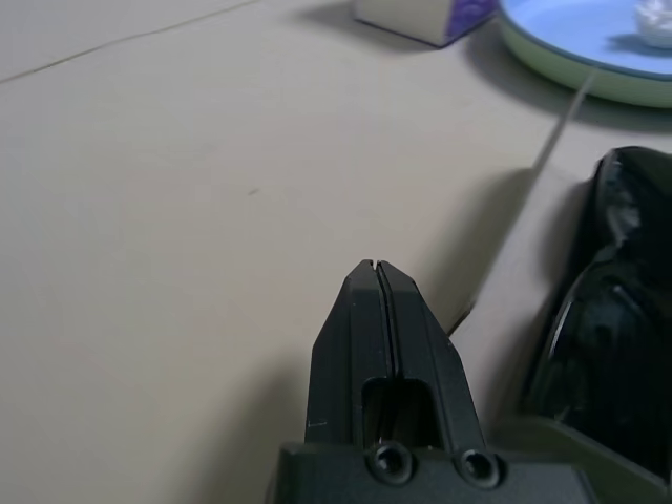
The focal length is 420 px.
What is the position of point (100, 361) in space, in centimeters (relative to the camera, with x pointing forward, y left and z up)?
(14.4, 8.2, -3.7)

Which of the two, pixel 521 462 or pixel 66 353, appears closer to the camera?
pixel 521 462

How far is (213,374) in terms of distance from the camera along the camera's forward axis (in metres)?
0.140

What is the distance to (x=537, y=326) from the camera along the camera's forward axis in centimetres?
15.2

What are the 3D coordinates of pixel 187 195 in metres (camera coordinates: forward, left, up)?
(0.195, 0.070, 0.028)

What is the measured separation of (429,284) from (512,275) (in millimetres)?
34

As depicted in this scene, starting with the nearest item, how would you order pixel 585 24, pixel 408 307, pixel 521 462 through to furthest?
pixel 521 462, pixel 408 307, pixel 585 24

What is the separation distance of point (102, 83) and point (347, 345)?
10.52 inches

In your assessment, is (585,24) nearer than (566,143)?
No

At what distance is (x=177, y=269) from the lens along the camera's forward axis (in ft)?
0.552

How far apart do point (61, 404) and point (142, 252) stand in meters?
0.065

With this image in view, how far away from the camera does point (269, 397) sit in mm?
135

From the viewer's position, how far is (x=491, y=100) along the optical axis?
0.814ft

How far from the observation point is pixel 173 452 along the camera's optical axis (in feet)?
0.409

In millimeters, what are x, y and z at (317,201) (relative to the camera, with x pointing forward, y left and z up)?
(192, 9, 25)

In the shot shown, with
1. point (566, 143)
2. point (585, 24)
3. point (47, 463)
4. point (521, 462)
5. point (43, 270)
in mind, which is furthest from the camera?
point (585, 24)

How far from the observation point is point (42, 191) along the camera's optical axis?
19.9cm

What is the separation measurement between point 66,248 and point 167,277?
5.1cm

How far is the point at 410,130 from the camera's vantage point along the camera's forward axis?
225mm

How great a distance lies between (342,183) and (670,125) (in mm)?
199

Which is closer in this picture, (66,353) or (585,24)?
(66,353)

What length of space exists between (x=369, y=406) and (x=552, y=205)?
157 millimetres

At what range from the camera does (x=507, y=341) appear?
14.8 cm
